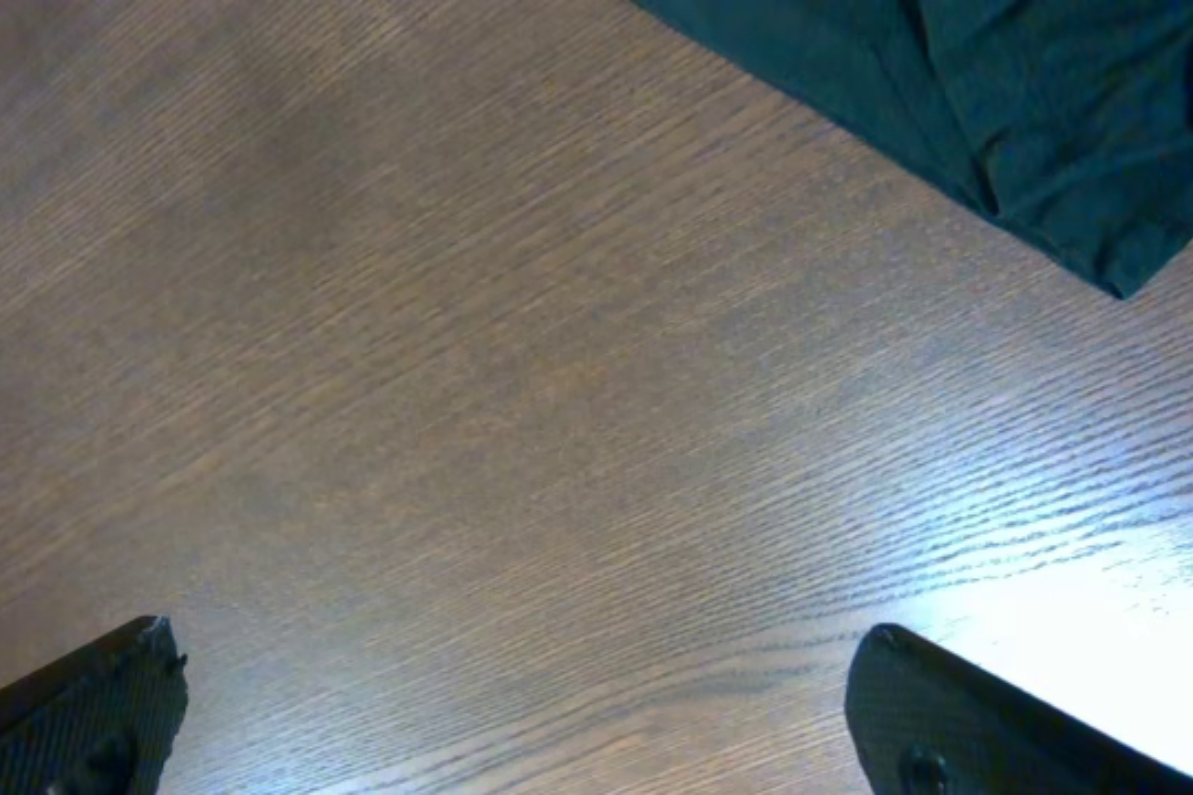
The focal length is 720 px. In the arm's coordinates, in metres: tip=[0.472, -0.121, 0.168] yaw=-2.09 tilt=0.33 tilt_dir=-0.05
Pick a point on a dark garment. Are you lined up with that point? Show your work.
Dark garment: at (1043, 102)
Spot straight below the gripper: (590, 425)
Gap right in the image: about 0.141 m
Gap up in the image: about 0.108 m
Image right, in the arm's axes = (cos(yaw), sin(yaw)) = (cos(-2.09), sin(-2.09)) = (-0.496, -0.868)
Image up, in the arm's axes = (-sin(yaw), cos(yaw)) = (0.868, -0.496)
Move = gap right * image right + gap up * image up = 0.141 * (-0.496, -0.868) + 0.108 * (0.868, -0.496) = (0.024, -0.176) m
Goal = tip + move = (0.472, -0.121) + (0.024, -0.176) = (0.496, -0.297) m
Distance to move = sqrt(0.024^2 + (-0.176)^2) = 0.178 m
Lined up (within 0.02 m)? 0.178 >= 0.02, so no
